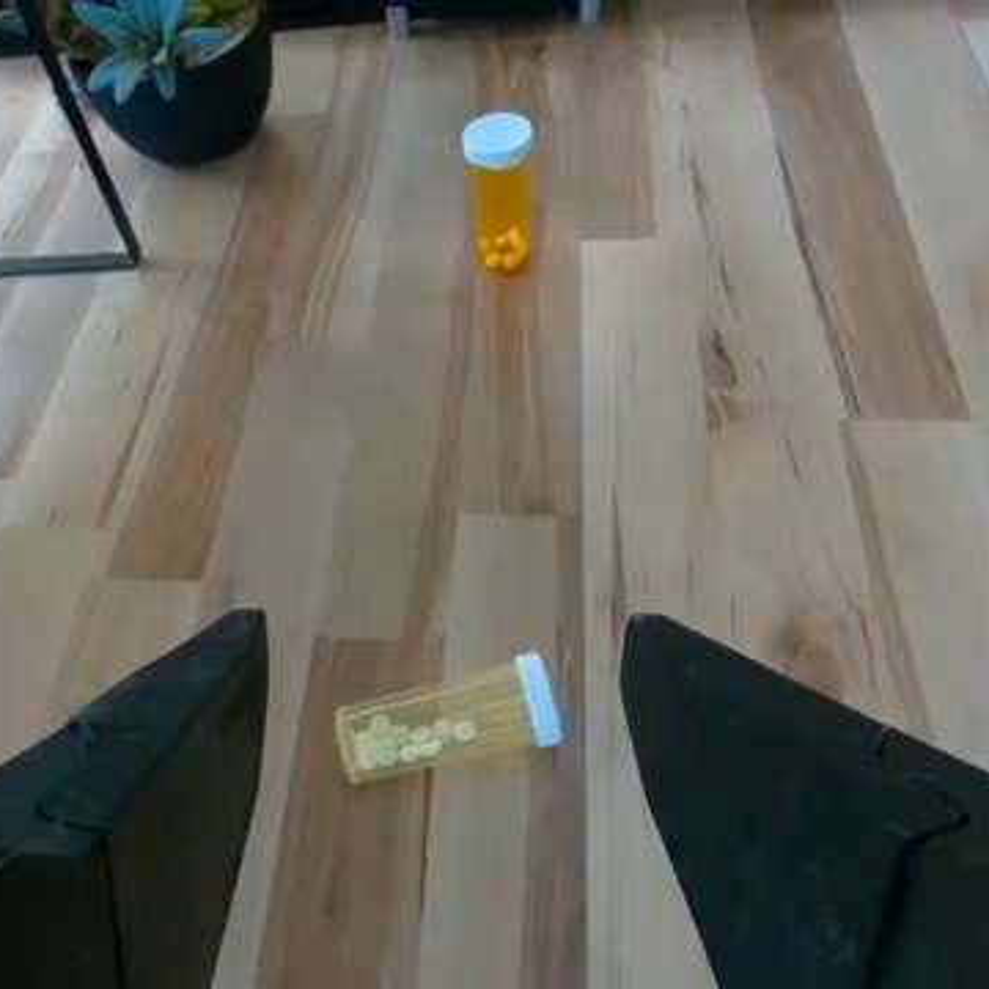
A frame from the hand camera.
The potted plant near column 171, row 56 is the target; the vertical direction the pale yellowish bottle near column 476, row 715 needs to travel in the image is up.
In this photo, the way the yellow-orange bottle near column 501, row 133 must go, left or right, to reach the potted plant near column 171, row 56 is left.
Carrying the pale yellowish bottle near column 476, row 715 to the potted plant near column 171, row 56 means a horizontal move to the left in the frame.
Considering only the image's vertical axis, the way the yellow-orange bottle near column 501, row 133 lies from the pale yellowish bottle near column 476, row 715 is up.
